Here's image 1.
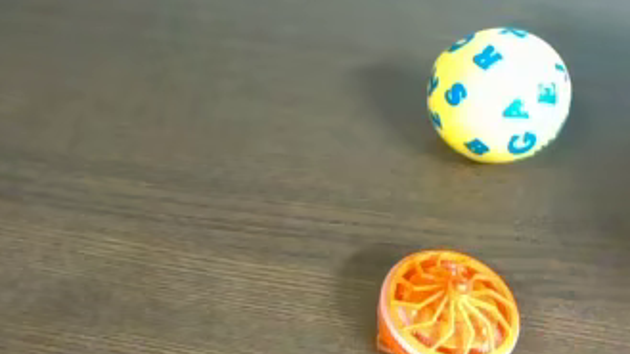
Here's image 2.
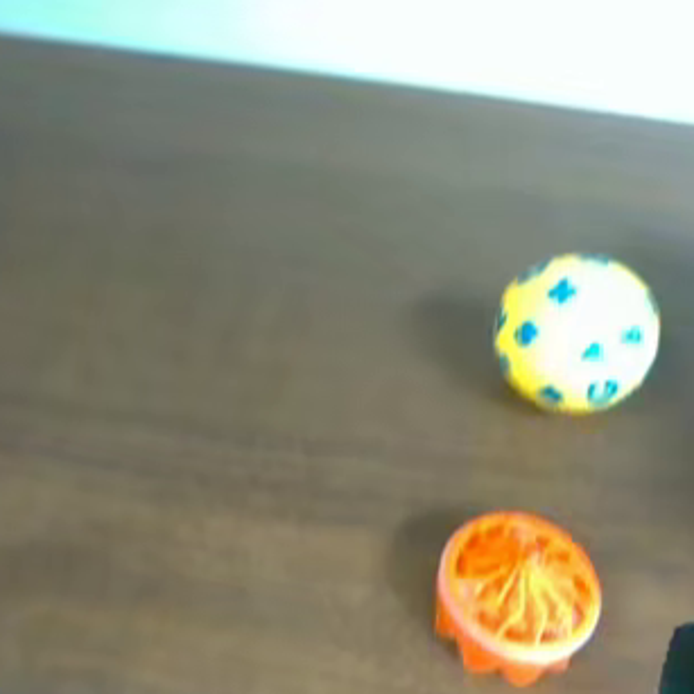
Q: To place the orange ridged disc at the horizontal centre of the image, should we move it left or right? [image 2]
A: left
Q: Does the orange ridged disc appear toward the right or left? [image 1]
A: right
